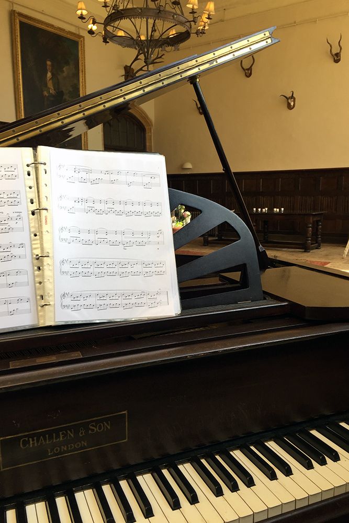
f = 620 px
range the sheet music at x=111, y=236 to the black piano key at x=140, y=496: 437 mm
point x=259, y=412 to the white piano key at x=261, y=488 dist: 140 mm
point x=49, y=293 / point x=68, y=292 distance: 31 mm
